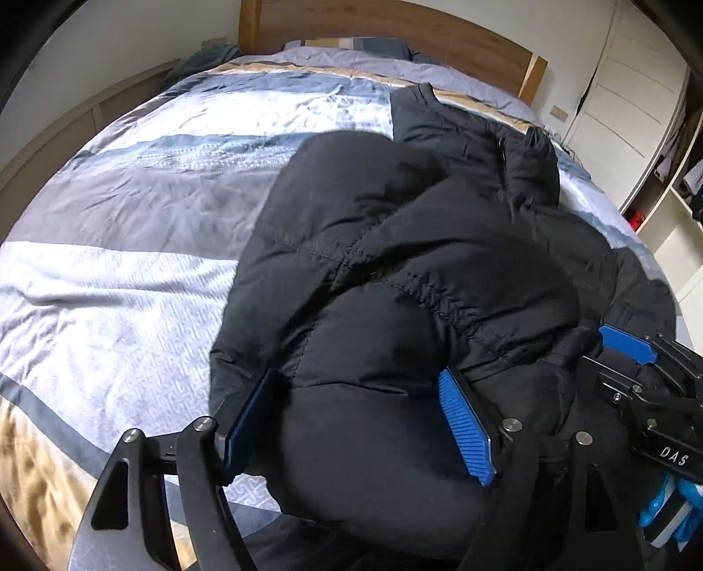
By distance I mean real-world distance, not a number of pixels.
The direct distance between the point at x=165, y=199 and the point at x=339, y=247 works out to 9.5 inches.
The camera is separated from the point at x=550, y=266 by 4.7 inches.
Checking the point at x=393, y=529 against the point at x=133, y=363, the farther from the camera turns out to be the point at x=133, y=363.
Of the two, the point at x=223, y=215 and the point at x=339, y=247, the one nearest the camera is the point at x=339, y=247.
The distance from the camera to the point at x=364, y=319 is 4.1 inches.
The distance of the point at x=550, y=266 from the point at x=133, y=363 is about 10.4 inches.
